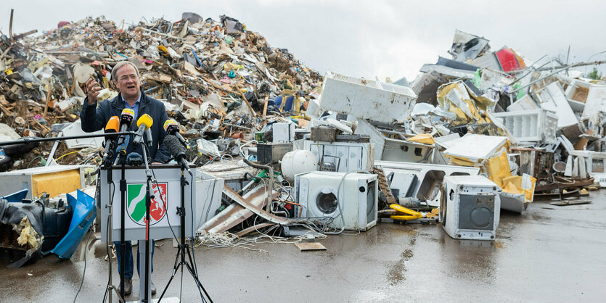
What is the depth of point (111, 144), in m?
2.667
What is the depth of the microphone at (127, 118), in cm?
270.7
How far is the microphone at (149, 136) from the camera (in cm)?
278.9
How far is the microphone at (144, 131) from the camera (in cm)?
268.4
